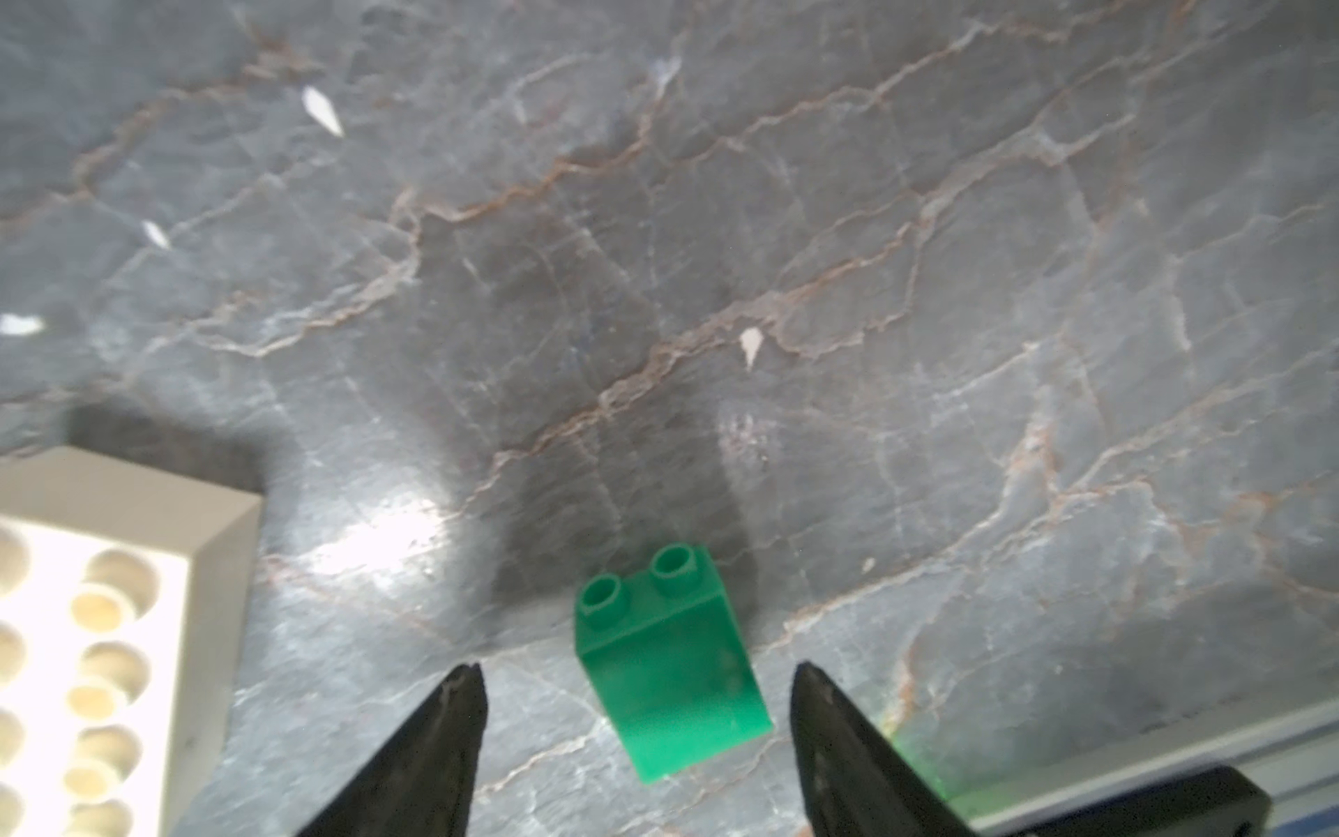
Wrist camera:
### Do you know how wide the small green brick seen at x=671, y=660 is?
about 0.031 m

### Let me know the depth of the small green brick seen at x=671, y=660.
about 0.094 m

